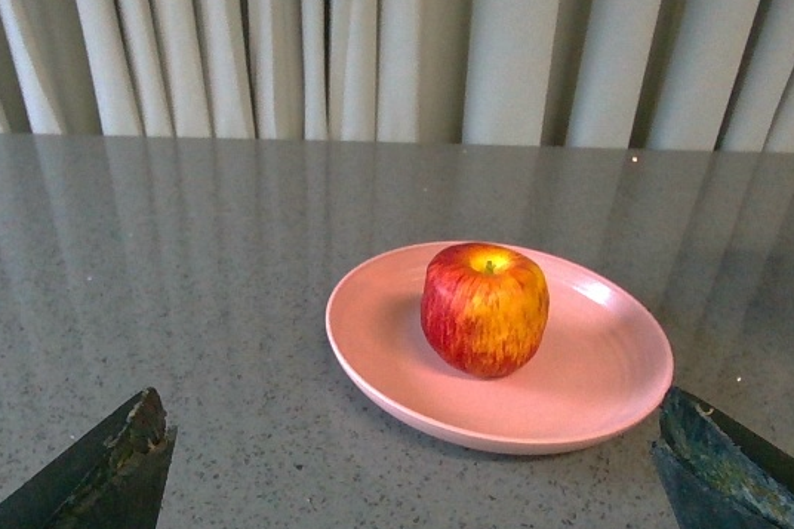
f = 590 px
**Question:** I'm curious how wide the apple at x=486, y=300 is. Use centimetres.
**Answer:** roughly 6.5 cm

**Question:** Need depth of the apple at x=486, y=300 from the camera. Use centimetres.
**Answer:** roughly 29.6 cm

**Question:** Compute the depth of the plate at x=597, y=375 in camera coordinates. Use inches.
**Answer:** roughly 13.0 in

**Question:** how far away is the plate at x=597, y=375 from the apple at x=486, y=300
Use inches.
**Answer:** roughly 3.5 in

